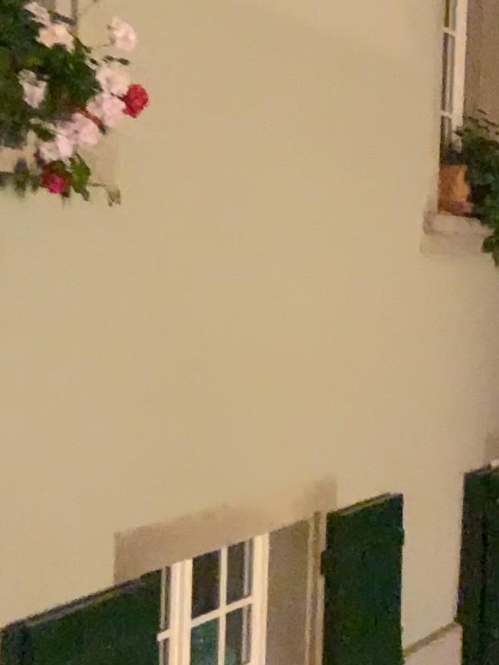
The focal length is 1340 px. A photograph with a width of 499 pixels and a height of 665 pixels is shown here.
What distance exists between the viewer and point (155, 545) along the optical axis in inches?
144

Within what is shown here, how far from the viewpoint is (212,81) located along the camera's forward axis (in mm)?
3777

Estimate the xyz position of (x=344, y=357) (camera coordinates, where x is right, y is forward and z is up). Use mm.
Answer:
(326, 4581, -84)

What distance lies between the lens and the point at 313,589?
4576 millimetres

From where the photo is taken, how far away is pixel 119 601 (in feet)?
11.1

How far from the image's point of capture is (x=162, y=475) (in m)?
3.69

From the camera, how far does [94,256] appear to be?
3.33 metres

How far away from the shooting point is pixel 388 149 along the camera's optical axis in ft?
15.7

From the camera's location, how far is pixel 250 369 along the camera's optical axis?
4.08 meters

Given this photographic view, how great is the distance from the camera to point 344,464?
183 inches
